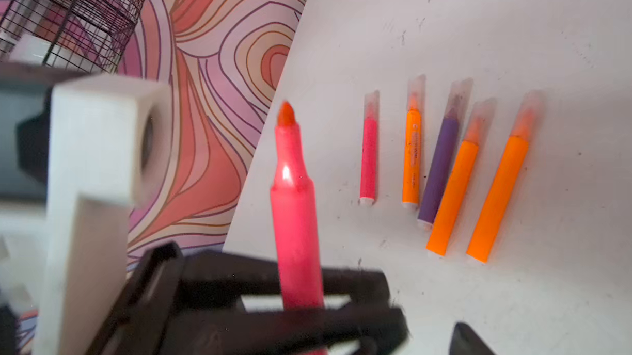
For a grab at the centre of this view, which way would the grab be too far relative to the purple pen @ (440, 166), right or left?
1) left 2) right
1
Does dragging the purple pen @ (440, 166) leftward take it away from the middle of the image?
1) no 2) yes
1
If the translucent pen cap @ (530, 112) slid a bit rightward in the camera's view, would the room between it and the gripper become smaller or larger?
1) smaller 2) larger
2
